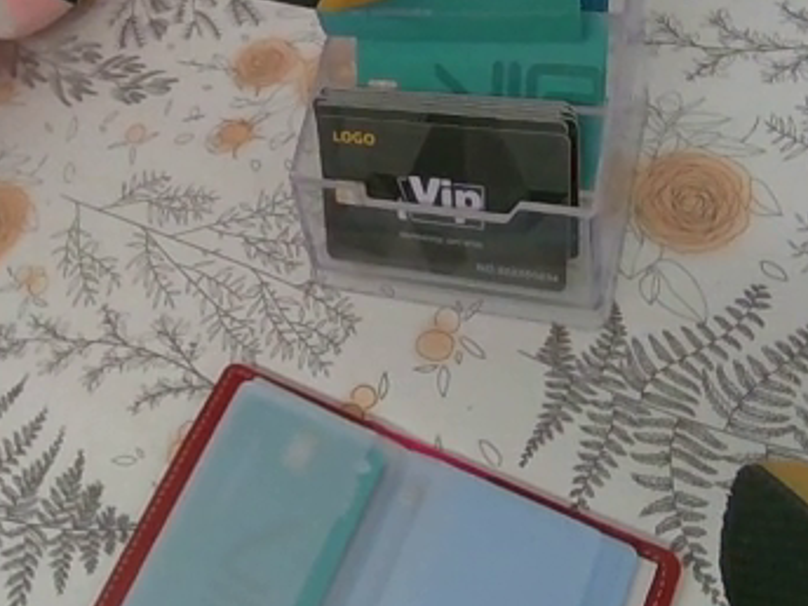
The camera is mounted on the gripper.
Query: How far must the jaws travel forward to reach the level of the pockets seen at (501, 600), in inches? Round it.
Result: 4 in
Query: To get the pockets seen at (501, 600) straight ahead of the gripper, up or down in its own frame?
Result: down
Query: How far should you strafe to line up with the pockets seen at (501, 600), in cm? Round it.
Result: right: 4 cm
